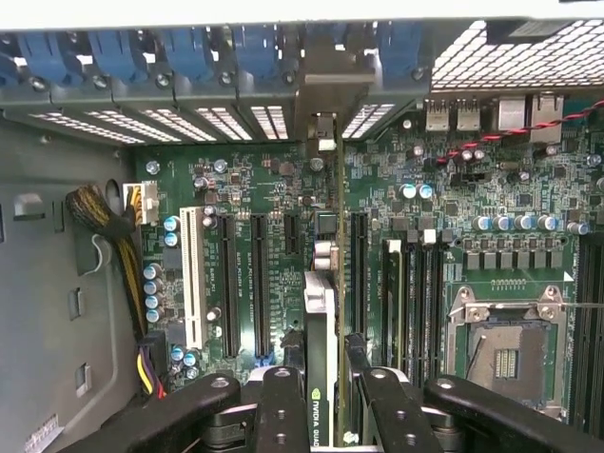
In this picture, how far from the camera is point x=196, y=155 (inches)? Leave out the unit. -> 9.1
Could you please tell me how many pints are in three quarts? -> There are six pints in three quarts.
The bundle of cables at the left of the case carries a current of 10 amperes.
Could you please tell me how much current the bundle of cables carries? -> The bundle of cables carries a current of 10 amperes.
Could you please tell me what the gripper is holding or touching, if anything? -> A graphics card
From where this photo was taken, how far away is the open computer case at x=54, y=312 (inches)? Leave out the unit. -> 6.4
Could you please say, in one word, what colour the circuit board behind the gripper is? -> Green
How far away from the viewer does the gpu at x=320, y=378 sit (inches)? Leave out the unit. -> 5.3
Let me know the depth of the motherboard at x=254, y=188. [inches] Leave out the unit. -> 9.2
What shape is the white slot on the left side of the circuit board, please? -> It is a long, narrow rectangle.
